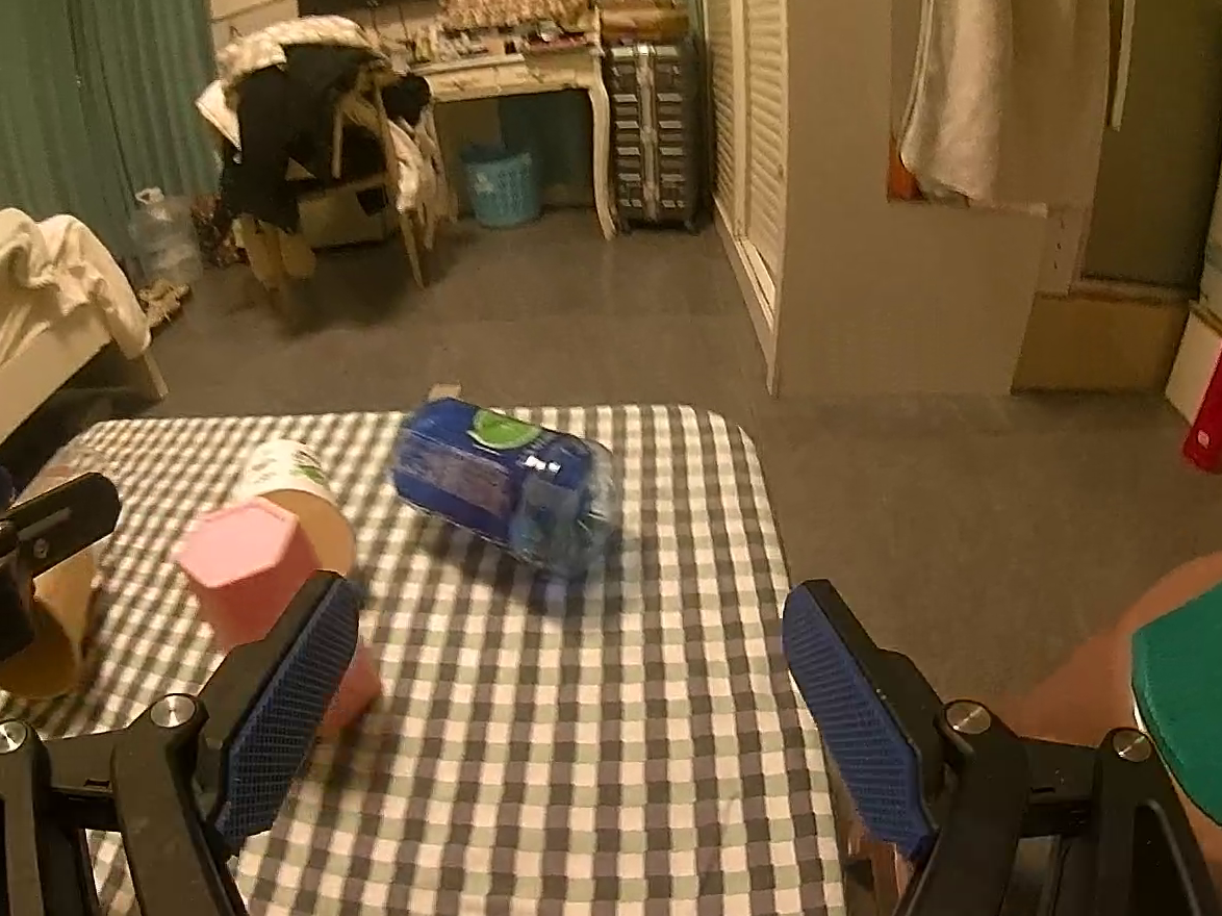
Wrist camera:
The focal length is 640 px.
width check, the blue bottle vs 3 cm: is it wider
Options: No | Yes
Yes
Camera-to-blue bottle range?
Options: 29 cm | 57 cm | 114 cm
29 cm
Along its longest axis, how long is the blue bottle?
Options: 12 cm | 17 cm
12 cm
